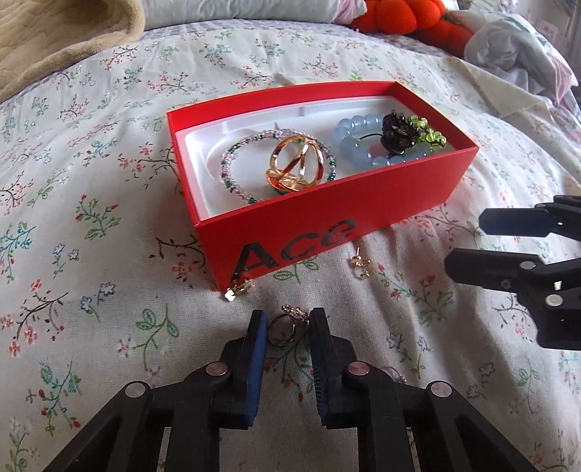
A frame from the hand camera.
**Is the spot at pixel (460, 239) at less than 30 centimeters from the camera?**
Yes

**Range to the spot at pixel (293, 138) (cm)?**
Around 14.5 centimeters.

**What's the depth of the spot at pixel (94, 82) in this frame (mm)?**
Depth: 264 millimeters.

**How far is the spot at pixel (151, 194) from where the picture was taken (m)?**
Somewhere near 0.162 meters.

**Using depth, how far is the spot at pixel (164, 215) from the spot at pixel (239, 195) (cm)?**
I get 6.4 centimeters.

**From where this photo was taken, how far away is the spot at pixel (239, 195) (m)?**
About 0.122 meters.

